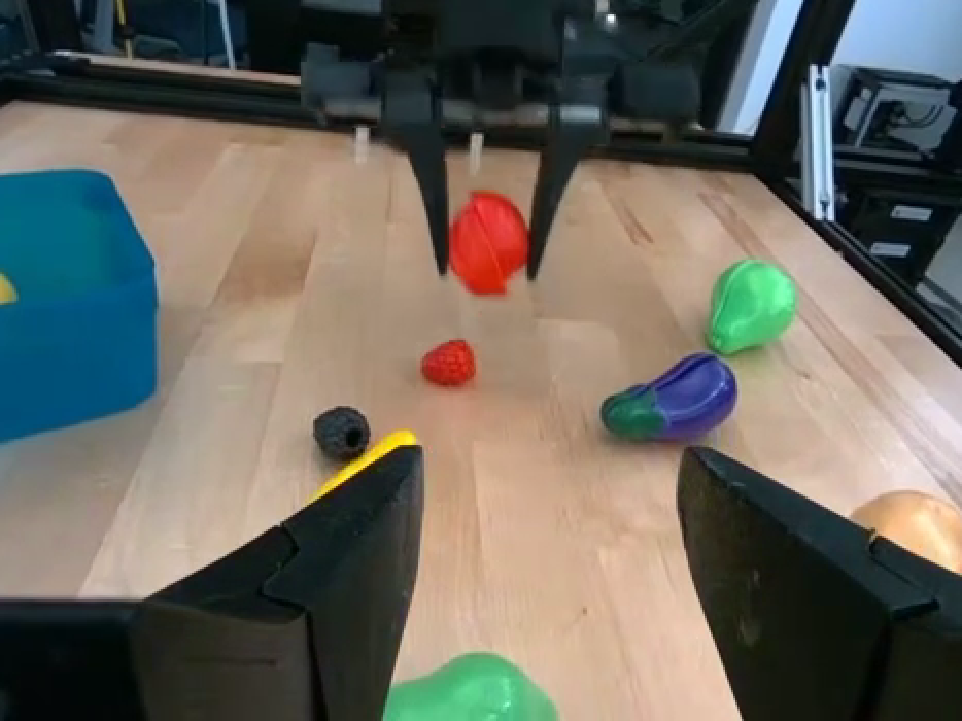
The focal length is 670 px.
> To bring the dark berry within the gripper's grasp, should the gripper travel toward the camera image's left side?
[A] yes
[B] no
[A]
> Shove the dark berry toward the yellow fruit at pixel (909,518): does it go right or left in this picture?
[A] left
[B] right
[B]
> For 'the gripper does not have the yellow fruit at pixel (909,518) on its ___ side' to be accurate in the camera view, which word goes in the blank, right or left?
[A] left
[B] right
[A]
